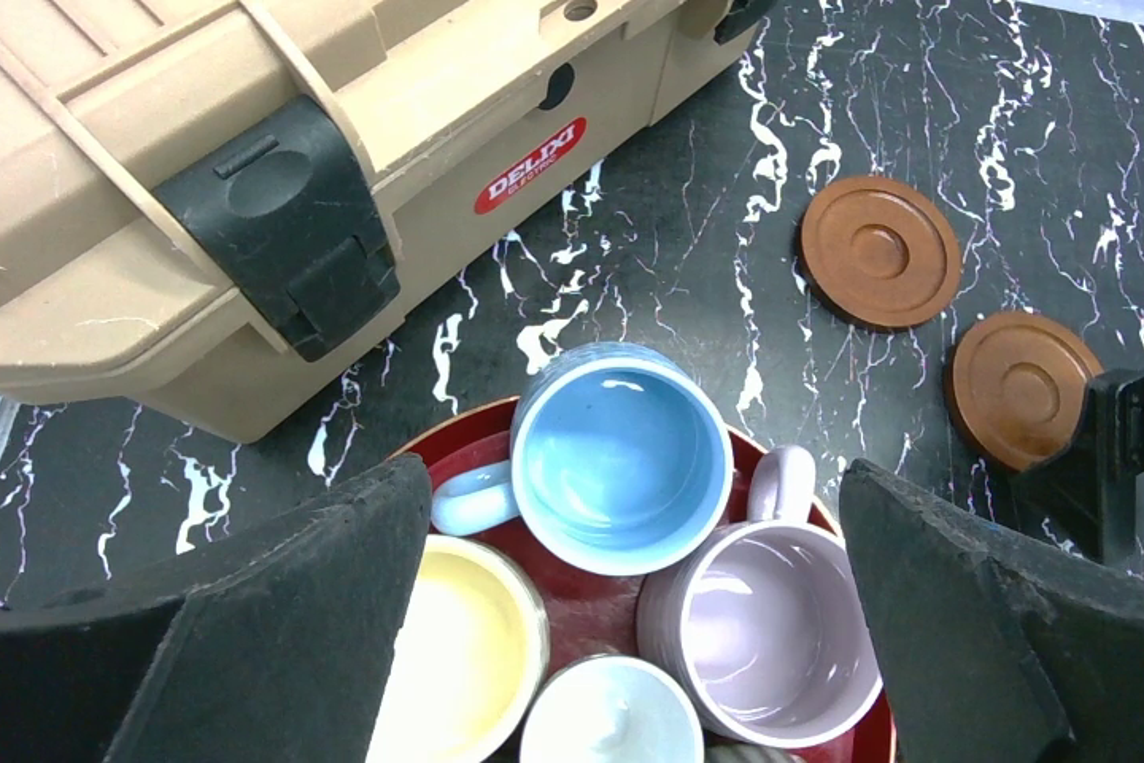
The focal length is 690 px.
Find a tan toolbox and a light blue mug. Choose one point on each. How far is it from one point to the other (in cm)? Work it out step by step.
Tan toolbox: at (261, 158), depth ~ 18.7 cm
Light blue mug: at (612, 480), depth ~ 34.6 cm
Difference in the image plane ~ 14.2 cm
Depth difference = 34.6 - 18.7 = 15.9 cm
Straight-line distance = sqrt(difference in the image plane**2 + depth difference**2) = sqrt(14.2**2 + 15.9**2) = 21.3 cm
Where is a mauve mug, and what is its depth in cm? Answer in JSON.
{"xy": [752, 627], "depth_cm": 34.5}
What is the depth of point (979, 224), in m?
0.47
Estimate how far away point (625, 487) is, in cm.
34.2
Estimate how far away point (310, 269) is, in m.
0.22
